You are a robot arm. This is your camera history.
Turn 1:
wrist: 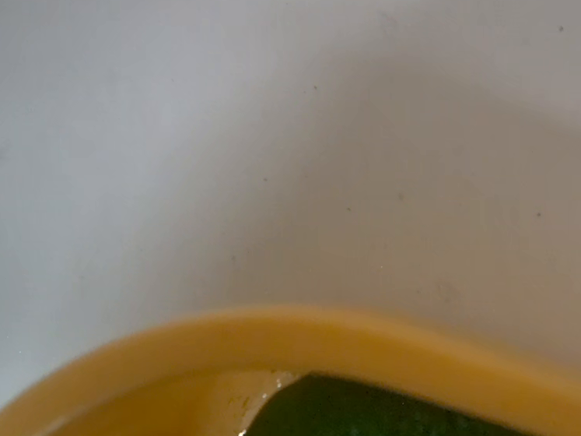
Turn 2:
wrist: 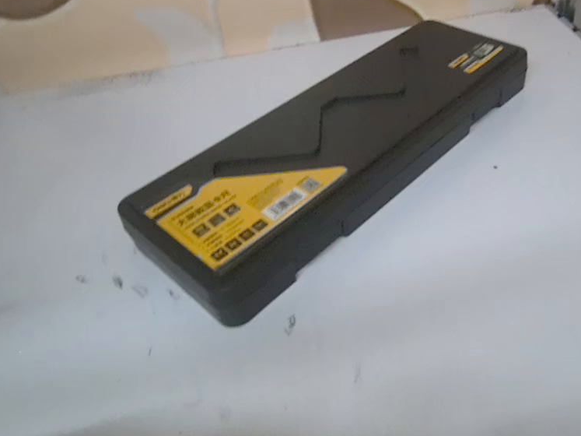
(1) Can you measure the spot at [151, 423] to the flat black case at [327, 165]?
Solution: Approximately 0.131m
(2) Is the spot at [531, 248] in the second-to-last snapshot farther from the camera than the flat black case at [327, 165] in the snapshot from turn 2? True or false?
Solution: False
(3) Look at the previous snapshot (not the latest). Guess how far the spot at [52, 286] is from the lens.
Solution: Approximately 0.135m
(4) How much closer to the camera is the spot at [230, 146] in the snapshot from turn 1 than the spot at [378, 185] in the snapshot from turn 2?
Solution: 0.135m
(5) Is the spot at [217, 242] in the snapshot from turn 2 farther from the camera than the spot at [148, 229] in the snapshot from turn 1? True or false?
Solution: True
